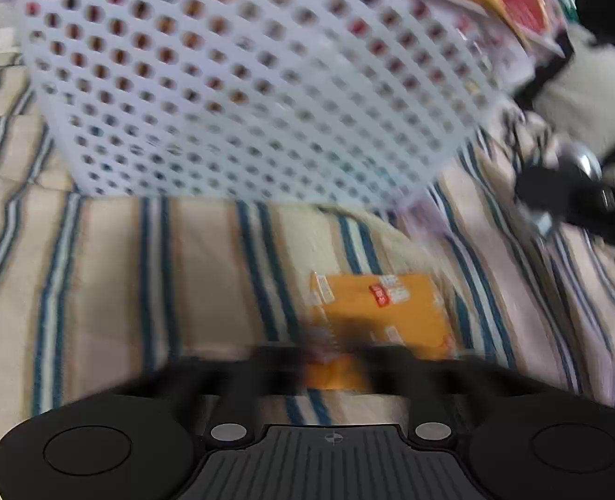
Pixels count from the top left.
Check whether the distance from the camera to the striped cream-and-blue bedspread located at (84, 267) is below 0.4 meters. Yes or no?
Yes
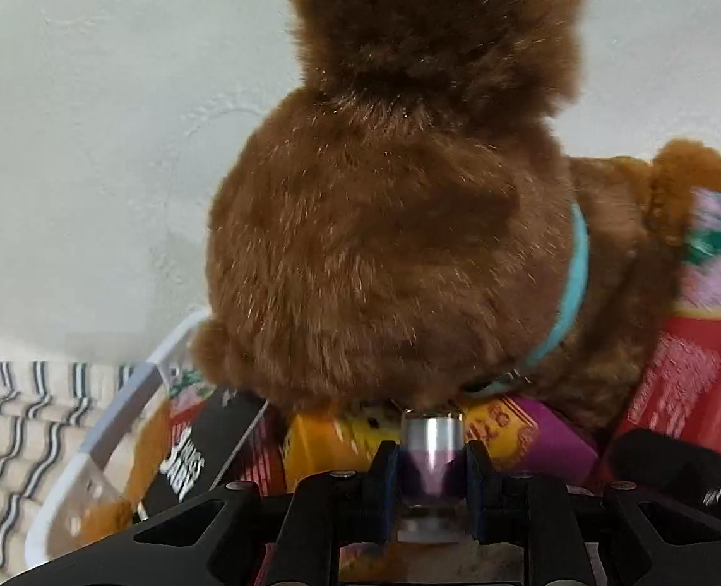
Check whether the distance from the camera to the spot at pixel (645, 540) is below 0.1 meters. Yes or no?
Yes
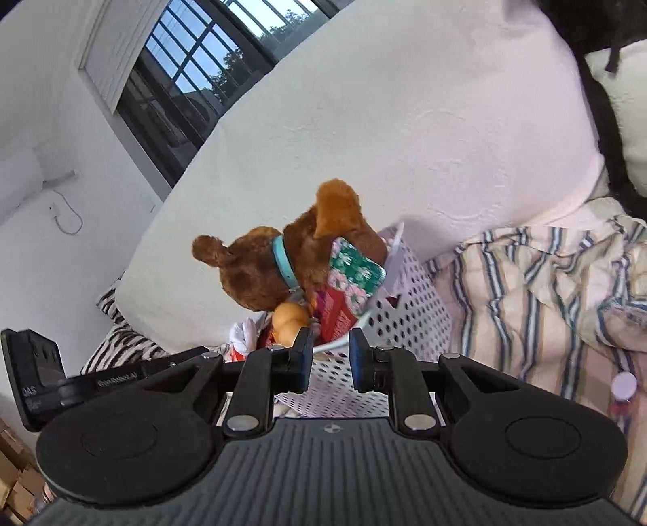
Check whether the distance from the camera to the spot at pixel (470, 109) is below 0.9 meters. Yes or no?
Yes
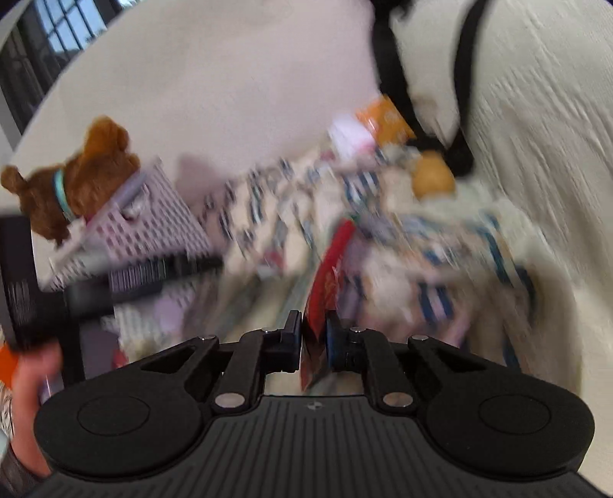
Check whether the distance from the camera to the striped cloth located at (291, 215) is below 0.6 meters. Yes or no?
Yes
